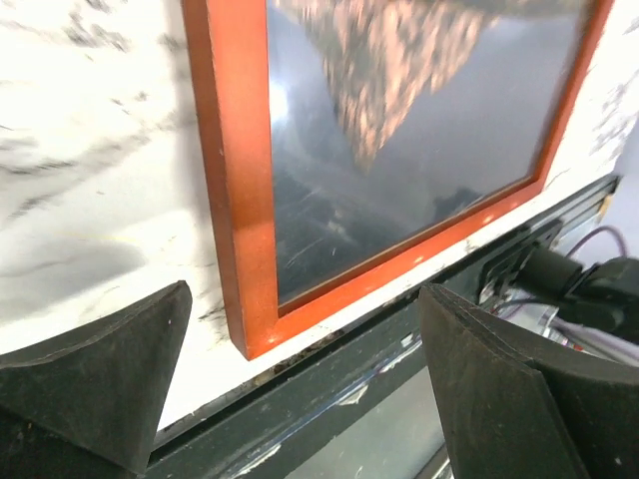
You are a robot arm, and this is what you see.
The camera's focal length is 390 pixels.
**Question:** what is distance of the surface at (386, 365) to the camera
Answer in cm. Leave out the unit.
**Answer:** 37.3

**Question:** Need to know how much deeper the surface at (168, 131) is than the surface at (76, 95). Answer in cm. Leave out the unit.
**Answer:** 2.3

**Question:** Which has more distance from the camera: the surface at (604, 224) or the surface at (79, 39)?
**Answer:** surface at (604, 224)

**Question:** How far is the surface at (116, 386) from me, looking through this camera in cm? Leave out the unit.
**Answer:** 9.5

**Question:** Let me know whether the surface at (37, 93) is farther from the camera than 20 cm.
**Answer:** nope

